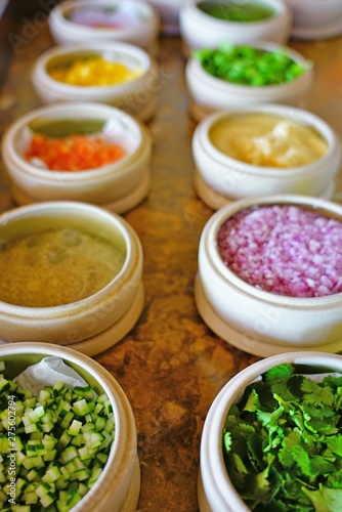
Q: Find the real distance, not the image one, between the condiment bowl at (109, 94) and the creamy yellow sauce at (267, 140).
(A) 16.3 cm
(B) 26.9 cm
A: (A) 16.3 cm
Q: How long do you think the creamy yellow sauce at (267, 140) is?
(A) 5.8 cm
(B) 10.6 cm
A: (B) 10.6 cm
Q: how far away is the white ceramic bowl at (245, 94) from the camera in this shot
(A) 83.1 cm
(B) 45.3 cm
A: (A) 83.1 cm
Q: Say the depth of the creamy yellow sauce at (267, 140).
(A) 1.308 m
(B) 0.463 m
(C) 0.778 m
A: (C) 0.778 m
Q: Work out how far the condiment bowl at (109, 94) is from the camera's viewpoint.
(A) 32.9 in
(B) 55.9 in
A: (A) 32.9 in
